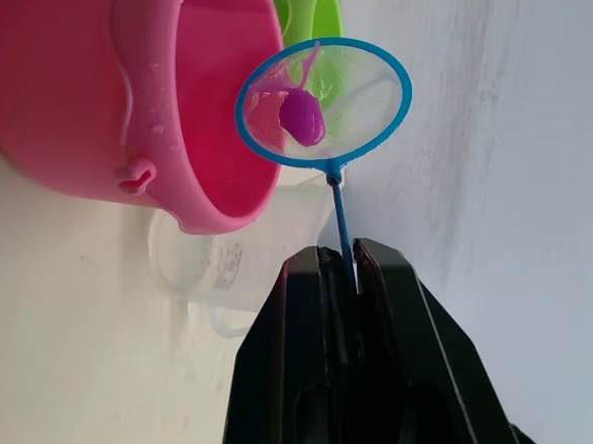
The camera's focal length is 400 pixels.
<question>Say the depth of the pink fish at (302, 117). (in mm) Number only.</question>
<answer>159</answer>
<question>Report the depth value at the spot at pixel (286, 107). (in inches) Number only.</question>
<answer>6.2</answer>
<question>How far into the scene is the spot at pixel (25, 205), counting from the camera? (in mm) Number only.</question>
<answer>170</answer>
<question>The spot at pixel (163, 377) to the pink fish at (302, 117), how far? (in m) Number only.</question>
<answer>0.211</answer>
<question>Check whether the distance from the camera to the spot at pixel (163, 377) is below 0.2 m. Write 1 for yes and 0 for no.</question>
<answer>0</answer>
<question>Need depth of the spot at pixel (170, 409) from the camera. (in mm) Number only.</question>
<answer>287</answer>
